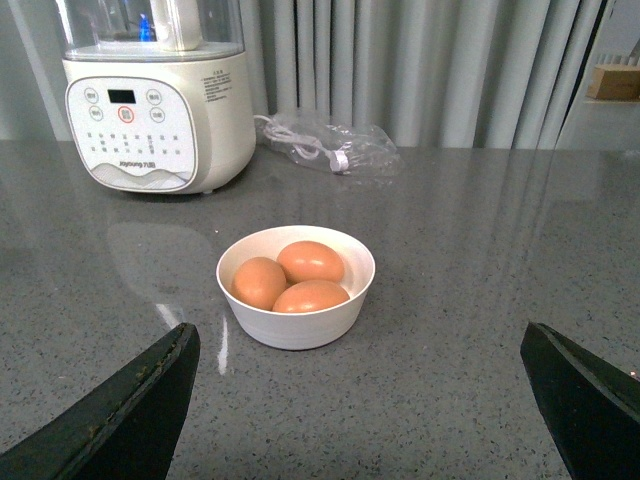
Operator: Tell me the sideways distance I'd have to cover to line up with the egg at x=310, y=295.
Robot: 0.6 inches left, approximately.
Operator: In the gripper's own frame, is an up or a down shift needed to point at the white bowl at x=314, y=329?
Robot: It's down in the gripper's frame.
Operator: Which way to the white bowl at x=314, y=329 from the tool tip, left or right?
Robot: Hmm, left.
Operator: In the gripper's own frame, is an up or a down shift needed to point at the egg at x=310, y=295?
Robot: The gripper should go down.
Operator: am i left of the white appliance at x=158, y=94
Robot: No.
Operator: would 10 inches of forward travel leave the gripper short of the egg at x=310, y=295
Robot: No.
